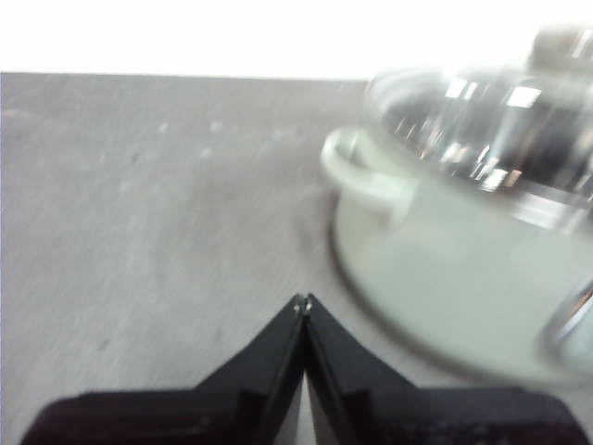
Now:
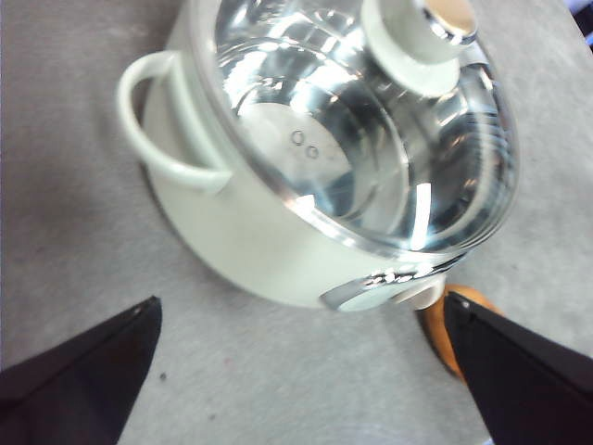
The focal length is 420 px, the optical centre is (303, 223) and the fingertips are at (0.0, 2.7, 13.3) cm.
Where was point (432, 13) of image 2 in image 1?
[562, 49]
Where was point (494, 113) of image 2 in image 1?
out of view
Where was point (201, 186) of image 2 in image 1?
[387, 205]
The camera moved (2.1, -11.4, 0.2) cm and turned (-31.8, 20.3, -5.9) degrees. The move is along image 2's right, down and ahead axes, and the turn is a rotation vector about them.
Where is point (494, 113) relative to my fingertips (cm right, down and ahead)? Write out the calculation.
In image 1: out of view, so can't triangulate
Depth ≈ 31.7 cm
Right of the camera ≈ 14.3 cm
Down from the camera ≈ -8.2 cm
From the fingertips = (right, down, depth) - fingertips = (14.3, -8.2, 31.7) - (0.0, 2.7, 13.3) = (14.3, -10.9, 18.4) cm
Between the fingers? no
